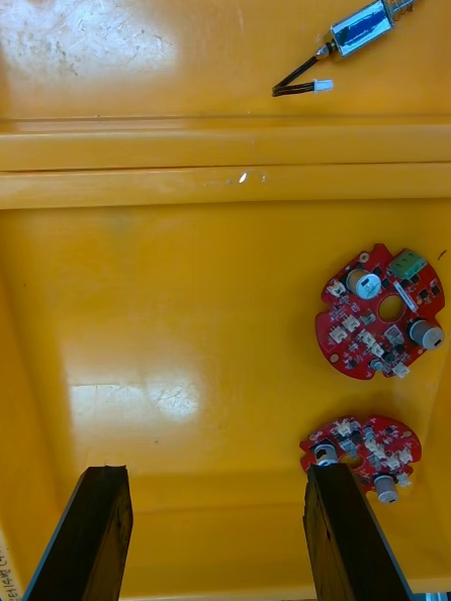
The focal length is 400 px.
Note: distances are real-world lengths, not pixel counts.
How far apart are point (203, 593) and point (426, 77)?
0.36 metres

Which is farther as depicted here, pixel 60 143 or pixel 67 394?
pixel 67 394

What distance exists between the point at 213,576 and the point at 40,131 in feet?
1.03

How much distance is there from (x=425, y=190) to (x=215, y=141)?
9.5 centimetres

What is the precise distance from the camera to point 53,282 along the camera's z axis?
0.25 m

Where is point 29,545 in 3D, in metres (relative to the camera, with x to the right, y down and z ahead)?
(-0.139, 0.174, 0.281)

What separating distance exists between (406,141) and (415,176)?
1.6 centimetres

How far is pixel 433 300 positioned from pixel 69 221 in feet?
0.79

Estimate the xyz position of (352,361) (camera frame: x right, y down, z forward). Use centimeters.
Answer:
(8.5, 4.1, 26.8)

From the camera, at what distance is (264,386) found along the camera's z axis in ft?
0.96

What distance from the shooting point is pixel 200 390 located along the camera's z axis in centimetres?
29.0

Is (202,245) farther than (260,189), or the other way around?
(202,245)

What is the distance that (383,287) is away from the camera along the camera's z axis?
0.26 m

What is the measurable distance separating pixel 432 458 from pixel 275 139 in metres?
0.29

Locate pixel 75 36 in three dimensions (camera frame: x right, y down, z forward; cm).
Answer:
(-7.7, -13.5, 19.7)

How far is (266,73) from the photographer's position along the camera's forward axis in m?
0.21

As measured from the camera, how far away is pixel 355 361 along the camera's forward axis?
26.8 cm

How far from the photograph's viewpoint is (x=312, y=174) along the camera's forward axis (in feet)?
0.56

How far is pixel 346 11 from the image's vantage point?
199 millimetres

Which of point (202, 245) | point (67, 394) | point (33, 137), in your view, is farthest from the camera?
point (67, 394)

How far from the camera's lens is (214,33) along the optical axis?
0.20 metres

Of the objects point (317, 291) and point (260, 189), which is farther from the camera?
point (317, 291)

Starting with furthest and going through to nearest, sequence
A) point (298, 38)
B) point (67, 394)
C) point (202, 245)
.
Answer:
point (67, 394)
point (202, 245)
point (298, 38)
